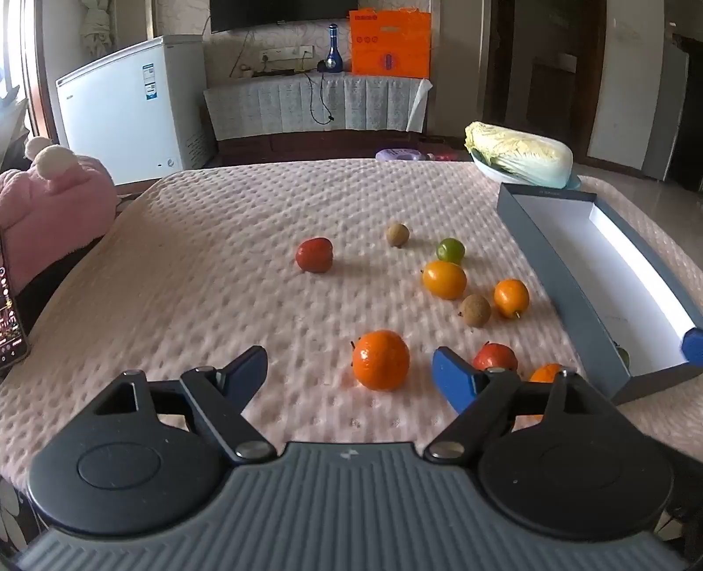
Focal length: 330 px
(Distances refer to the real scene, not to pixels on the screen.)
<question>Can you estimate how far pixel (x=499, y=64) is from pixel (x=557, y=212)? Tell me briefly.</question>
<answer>That's roughly 3268 millimetres.</answer>
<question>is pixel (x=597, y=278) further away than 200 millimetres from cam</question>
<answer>Yes.</answer>
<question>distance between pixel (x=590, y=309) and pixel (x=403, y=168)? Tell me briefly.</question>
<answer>Approximately 376 millimetres.</answer>
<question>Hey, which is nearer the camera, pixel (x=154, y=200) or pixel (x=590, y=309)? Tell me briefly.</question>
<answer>Pixel (x=590, y=309), I think.</answer>
